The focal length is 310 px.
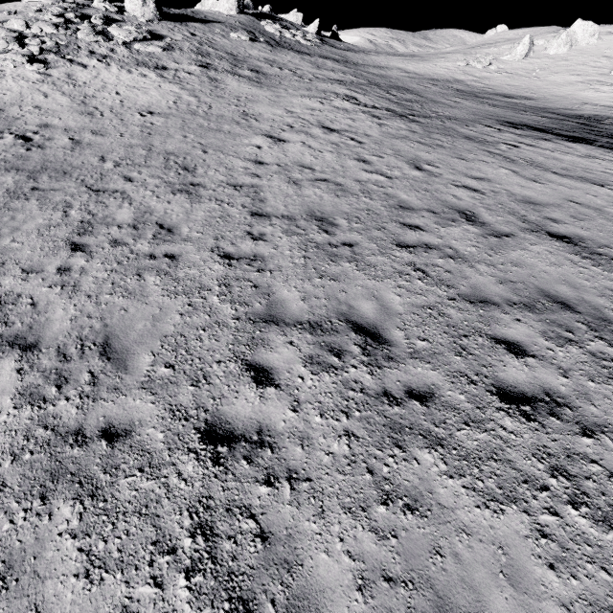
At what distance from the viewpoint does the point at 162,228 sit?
7836 millimetres

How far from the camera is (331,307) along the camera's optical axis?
18.7 feet

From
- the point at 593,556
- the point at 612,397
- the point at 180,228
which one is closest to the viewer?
the point at 593,556

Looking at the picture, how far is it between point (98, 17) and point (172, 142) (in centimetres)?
2465

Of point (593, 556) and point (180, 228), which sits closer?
point (593, 556)

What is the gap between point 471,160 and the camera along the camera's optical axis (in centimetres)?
1234

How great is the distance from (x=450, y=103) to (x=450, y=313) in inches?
917

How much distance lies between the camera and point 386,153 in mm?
12508

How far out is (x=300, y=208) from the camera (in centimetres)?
878

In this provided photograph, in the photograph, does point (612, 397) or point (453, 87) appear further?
point (453, 87)

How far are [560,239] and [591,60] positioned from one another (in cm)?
4666

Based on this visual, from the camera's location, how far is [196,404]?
13.9ft

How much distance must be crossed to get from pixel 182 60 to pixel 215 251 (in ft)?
83.2

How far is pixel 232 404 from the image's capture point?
14.0 ft

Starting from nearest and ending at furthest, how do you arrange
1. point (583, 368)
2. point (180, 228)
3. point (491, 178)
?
1. point (583, 368)
2. point (180, 228)
3. point (491, 178)

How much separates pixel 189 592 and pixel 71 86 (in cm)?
2475

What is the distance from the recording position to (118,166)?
1084cm

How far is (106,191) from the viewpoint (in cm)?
943

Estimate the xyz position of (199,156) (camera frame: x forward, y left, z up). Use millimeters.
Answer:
(11688, 4072, 5716)

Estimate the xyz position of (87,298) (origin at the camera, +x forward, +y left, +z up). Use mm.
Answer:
(5844, 4173, 155)

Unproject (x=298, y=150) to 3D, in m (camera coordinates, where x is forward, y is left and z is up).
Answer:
(12.47, 0.33, 6.33)

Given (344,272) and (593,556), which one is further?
(344,272)

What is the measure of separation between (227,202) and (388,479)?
8.10 meters
